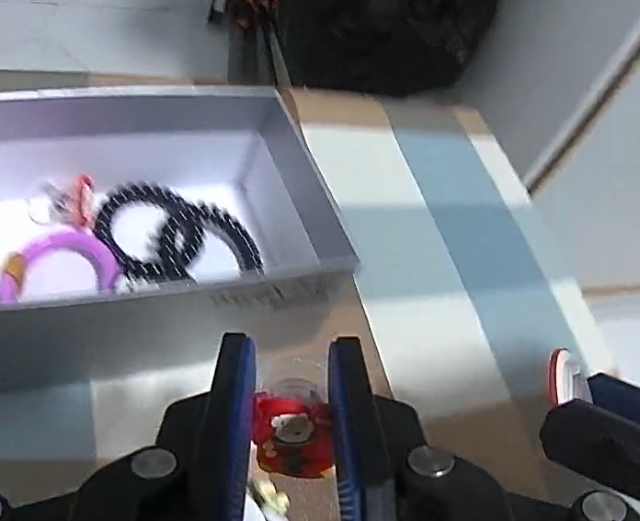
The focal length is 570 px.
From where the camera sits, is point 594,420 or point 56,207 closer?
point 594,420

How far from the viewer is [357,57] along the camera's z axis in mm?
537

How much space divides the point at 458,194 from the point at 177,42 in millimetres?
881

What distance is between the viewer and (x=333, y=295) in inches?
8.56

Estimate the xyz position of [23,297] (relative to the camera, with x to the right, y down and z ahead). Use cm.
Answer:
(-12.0, 1.7, 20.7)

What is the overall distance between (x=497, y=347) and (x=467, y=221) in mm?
85

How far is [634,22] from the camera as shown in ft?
1.219

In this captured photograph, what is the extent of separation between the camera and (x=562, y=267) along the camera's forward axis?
1.098 feet

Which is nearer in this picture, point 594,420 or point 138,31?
point 594,420

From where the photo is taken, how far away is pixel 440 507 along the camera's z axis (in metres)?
0.071

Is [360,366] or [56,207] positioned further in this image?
[56,207]

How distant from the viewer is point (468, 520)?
0.223 ft

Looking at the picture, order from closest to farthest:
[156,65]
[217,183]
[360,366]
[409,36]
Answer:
[360,366] < [217,183] < [409,36] < [156,65]

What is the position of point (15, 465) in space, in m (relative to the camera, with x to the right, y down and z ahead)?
(-0.108, 0.076, 0.173)

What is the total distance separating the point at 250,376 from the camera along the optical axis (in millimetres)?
108

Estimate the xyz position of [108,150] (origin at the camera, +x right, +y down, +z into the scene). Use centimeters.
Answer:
(-9.3, -4.8, 23.5)

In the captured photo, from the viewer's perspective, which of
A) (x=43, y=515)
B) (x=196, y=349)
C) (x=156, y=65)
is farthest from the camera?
(x=156, y=65)

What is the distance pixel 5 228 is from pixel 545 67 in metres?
0.458

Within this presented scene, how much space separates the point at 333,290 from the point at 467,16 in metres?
0.387

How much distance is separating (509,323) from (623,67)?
0.891 ft

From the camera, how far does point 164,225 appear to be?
25.7 cm

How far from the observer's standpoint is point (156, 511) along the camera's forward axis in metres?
0.073

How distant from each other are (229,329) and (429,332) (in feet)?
0.363
